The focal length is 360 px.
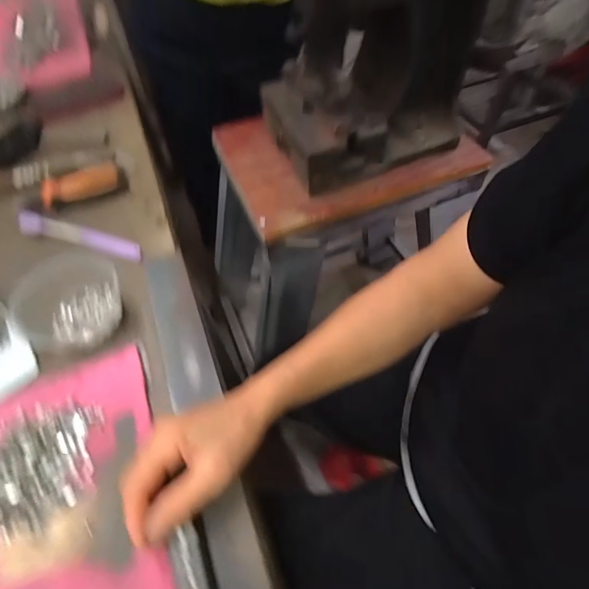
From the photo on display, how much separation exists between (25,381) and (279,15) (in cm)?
65.8

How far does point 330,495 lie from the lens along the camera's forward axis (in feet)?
1.518

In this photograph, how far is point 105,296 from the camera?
408mm

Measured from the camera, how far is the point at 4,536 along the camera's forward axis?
0.285m

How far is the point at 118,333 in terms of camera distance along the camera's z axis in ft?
1.298

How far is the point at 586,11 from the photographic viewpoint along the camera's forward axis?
1.330 feet

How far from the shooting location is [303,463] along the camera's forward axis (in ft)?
3.016

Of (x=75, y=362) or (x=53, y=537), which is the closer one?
(x=53, y=537)

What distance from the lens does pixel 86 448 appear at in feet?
1.061

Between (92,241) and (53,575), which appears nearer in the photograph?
(53,575)

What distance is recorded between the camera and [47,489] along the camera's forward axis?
30.3cm

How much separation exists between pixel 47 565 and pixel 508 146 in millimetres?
1883

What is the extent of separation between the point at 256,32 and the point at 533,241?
24.44 inches

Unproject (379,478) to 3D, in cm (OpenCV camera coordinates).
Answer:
(11.4, 24.7, 47.7)

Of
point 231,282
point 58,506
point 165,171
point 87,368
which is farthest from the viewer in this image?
point 231,282

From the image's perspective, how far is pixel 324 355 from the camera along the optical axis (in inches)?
12.95

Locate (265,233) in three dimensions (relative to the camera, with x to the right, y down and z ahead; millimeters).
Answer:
(-42, -88, 516)

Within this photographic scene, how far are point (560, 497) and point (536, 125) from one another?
67.27 inches

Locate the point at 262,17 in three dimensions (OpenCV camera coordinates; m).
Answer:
(-0.055, -0.472, 0.607)

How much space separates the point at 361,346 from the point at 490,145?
157.0 centimetres

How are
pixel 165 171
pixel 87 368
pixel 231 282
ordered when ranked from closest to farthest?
1. pixel 87 368
2. pixel 165 171
3. pixel 231 282

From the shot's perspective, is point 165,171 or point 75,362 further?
point 165,171

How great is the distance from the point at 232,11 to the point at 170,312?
0.540 metres
